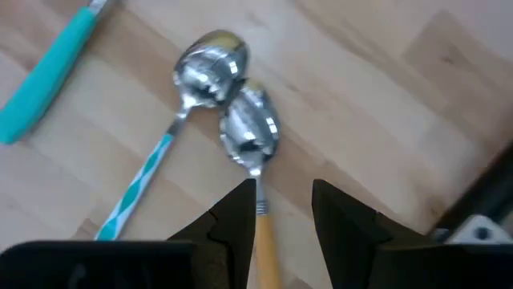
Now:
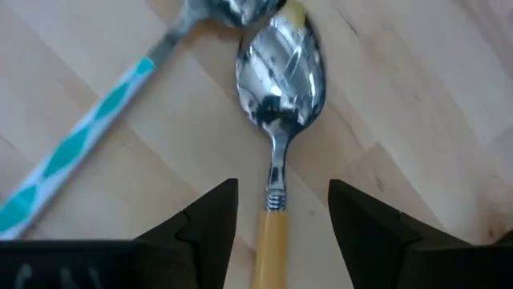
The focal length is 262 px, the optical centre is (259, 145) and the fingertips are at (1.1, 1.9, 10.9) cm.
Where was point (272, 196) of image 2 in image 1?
[258, 205]
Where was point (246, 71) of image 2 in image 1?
[228, 122]
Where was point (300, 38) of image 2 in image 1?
[258, 96]
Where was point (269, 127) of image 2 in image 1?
[247, 161]
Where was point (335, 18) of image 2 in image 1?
[279, 83]
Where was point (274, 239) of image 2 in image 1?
[263, 235]
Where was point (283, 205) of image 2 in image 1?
[266, 210]
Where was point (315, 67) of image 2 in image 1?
[270, 113]
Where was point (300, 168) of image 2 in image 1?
[275, 184]
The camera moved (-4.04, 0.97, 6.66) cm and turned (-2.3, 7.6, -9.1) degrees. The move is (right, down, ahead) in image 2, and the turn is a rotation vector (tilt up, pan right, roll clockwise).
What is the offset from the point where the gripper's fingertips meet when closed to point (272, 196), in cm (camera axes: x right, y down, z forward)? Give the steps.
In image 1: (258, 205)
Lens distortion: small
Corrected for the turn = (258, 205) rotated by (2.3, -7.6, 9.1) degrees = (215, 191)
Disparity in x = 215 - 272 = -57 px
Pixels from centre = 215 - 259 = -44 px
Depth = (focal length * move right - pixels from centre * move ahead) / disparity = (262 * (-4.04) - (-44) * 6.66) / (-57) = (-1058.48 - (-293.04)) / (-57) = -765.44 / (-57) = 13.4 cm
Right of the camera = (x - centre x) * depth / focal length = (272 - 259) * 13.4 / 262 = 0.7 cm
Down from the camera = (y - centre y) * depth / focal length = (196 - 145) * 13.4 / 262 = 2.6 cm
From the fingertips = (right, down, depth) - fingertips = (0.7, 2.6, 13.4) - (1.1, 1.9, 10.9) = (-0.4, 0.7, 2.5) cm
Between the fingers? no
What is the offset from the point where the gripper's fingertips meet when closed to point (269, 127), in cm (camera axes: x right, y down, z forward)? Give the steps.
In image 1: (247, 161)
Lens distortion: small
Corrected for the turn = (247, 161) rotated by (2.3, -7.6, 9.1) degrees = (210, 146)
Disparity in x = 210 - 269 = -59 px
Pixels from centre = 210 - 259 = -49 px
Depth = (focal length * move right - pixels from centre * move ahead) / disparity = (262 * (-4.04) - (-49) * 6.66) / (-59) = (-1058.48 - (-326.34)) / (-59) = -732.14 / (-59) = 12.4 cm
Right of the camera = (x - centre x) * depth / focal length = (269 - 259) * 12.4 / 262 = 0.5 cm
Down from the camera = (y - centre y) * depth / focal length = (127 - 145) * 12.4 / 262 = -0.9 cm
From the fingertips = (right, down, depth) - fingertips = (0.5, -0.9, 12.4) - (1.1, 1.9, 10.9) = (-0.6, -2.8, 1.5) cm
Between the fingers? no
